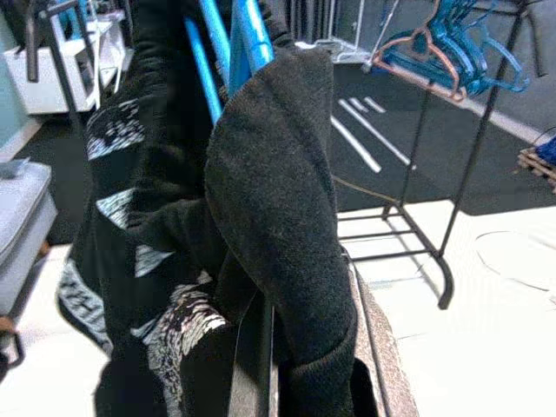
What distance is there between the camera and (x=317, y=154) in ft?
0.233

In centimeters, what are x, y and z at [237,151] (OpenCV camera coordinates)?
(-0.9, -1.1, 7.1)

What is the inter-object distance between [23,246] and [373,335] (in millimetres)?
1179

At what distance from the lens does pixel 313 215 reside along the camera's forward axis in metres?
0.069

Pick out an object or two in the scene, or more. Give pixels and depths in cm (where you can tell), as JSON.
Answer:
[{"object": "bunched black garment", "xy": [268, 200], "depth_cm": 6.8}, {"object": "blue hanger", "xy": [234, 44]}]

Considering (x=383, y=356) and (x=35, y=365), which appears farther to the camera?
(x=35, y=365)

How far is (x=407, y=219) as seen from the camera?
125.1cm

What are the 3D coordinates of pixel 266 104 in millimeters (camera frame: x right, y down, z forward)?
(-3, -21, 72)

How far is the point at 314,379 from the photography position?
0.062 m

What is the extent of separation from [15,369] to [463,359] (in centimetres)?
118.0

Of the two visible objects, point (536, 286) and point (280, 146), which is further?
point (536, 286)

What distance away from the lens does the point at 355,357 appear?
0.212ft

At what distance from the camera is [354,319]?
67 mm

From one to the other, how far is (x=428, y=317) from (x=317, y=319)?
42.22 inches

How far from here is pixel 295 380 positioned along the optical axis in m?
0.063

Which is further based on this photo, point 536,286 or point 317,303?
point 536,286

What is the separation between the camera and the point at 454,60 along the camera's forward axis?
0.719 meters

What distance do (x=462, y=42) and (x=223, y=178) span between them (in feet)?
2.681
